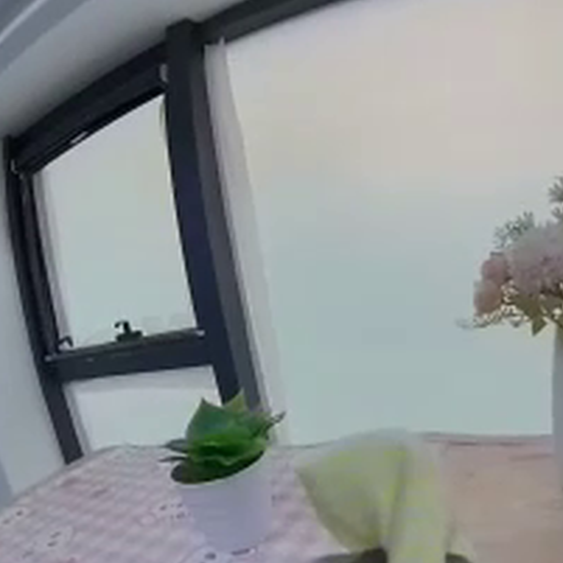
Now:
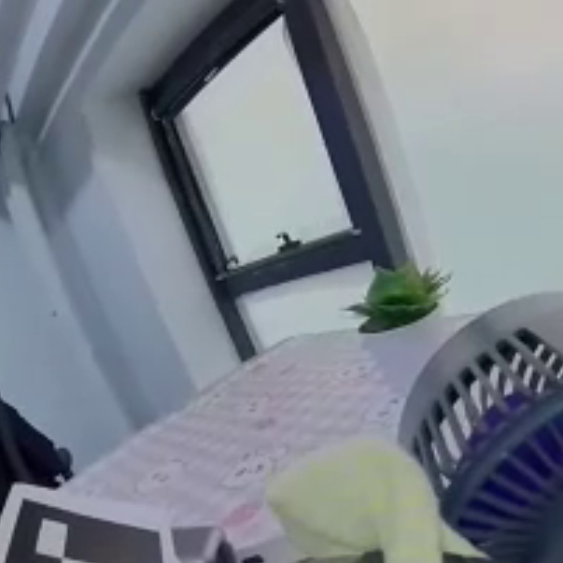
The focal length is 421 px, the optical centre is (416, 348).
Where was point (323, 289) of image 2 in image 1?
[159, 389]
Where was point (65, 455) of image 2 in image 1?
out of view
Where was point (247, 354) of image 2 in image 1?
[71, 454]
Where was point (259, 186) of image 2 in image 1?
[105, 266]
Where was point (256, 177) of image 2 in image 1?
[105, 257]
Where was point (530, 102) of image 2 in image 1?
[392, 226]
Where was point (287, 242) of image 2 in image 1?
[126, 331]
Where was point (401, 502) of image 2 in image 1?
moved
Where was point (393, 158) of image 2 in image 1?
[249, 262]
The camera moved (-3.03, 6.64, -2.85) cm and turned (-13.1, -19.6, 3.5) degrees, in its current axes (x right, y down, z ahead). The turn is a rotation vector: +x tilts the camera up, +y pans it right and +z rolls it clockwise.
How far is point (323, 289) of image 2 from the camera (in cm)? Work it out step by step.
In image 1: (159, 389)
Lens distortion: too large to triangulate
Estimated depth ≈ 143.5 cm
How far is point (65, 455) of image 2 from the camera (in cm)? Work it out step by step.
In image 1: out of view, so can't triangulate
Estimated depth ≈ 113.9 cm
